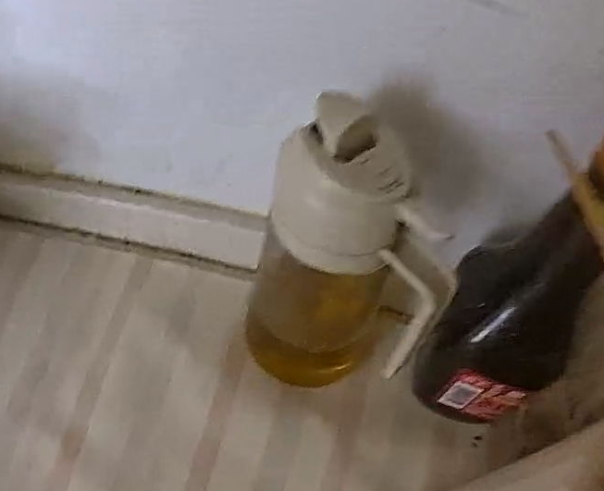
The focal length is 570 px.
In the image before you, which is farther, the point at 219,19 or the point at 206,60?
the point at 206,60

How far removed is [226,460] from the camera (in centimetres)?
30.7

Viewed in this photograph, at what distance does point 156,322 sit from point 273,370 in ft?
0.273

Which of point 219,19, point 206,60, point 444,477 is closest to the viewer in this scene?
point 219,19

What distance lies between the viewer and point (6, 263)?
36.6 centimetres

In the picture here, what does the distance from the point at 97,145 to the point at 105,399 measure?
15.9cm

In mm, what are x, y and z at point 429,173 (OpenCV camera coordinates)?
(67, -40, 294)

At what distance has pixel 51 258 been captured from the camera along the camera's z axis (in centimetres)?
37.2

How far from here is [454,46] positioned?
0.758 feet

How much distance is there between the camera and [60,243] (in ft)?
1.248

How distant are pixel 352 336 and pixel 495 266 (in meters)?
0.087

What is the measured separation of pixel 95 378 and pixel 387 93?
0.774 feet

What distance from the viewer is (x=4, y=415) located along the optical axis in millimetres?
303

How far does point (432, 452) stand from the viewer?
1.073 feet

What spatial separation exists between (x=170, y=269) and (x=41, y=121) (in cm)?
13.2

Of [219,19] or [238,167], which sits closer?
[219,19]

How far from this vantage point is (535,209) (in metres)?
0.289

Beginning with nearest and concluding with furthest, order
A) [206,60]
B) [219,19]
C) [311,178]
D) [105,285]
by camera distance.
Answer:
[311,178] → [219,19] → [206,60] → [105,285]

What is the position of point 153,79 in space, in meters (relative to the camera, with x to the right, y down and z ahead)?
(-0.074, -0.090, 0.284)

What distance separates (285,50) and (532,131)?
0.119 meters

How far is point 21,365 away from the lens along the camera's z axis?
32.4 centimetres

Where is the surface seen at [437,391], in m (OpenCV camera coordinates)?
(0.080, 0.081, 0.316)
